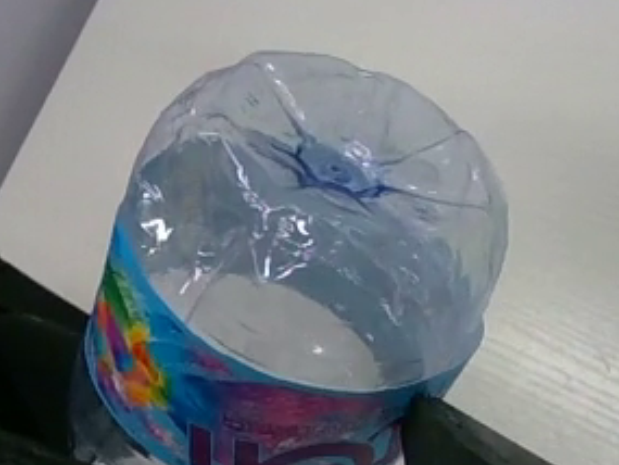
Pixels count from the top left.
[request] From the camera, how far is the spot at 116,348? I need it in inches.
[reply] 5.9 in
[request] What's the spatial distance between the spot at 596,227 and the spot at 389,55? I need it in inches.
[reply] 6.8 in
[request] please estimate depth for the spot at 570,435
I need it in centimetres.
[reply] 36.7 cm
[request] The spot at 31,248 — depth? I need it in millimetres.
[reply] 665 mm
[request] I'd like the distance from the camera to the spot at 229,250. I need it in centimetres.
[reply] 13.7 cm
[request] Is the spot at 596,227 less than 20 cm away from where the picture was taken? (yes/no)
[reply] no
